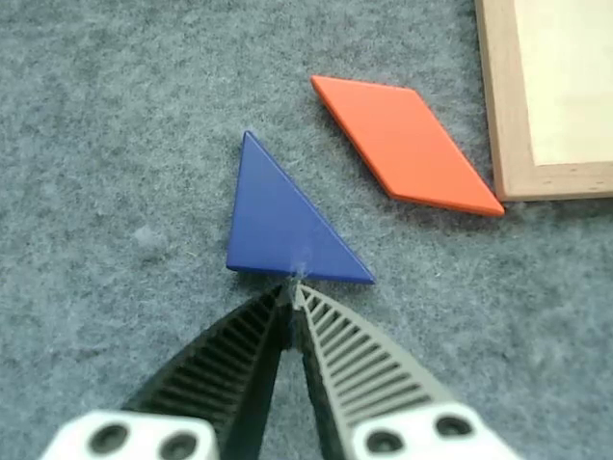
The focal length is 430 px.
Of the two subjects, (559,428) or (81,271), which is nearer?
(559,428)

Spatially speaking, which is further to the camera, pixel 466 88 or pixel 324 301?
pixel 466 88

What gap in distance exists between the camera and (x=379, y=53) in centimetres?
15.0

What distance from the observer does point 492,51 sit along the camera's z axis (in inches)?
5.49

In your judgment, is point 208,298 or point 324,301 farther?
point 208,298

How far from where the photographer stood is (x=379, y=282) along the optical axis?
13.7 centimetres

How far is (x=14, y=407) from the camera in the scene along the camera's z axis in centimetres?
14.2

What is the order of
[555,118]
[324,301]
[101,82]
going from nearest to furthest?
[324,301]
[555,118]
[101,82]

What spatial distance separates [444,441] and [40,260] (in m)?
0.141

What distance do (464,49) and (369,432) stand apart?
128 mm

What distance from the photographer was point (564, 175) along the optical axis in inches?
5.25

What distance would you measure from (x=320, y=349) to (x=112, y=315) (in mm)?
82

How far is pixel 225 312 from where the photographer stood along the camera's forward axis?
0.142 m

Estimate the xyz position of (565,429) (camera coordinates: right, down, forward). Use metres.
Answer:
(0.074, 0.057, 0.125)

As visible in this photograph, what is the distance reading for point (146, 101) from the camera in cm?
15.7

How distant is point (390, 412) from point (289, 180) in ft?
0.256

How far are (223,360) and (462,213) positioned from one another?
86mm

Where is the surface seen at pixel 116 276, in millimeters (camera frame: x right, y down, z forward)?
(-64, 15, 146)

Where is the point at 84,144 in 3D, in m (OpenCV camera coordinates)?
(-0.079, -0.031, 0.156)

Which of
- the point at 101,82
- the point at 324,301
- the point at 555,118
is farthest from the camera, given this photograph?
the point at 101,82

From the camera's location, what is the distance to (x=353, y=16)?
0.503 ft

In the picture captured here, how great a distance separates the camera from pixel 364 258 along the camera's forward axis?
13.9 cm

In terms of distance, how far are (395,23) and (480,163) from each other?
0.057 metres
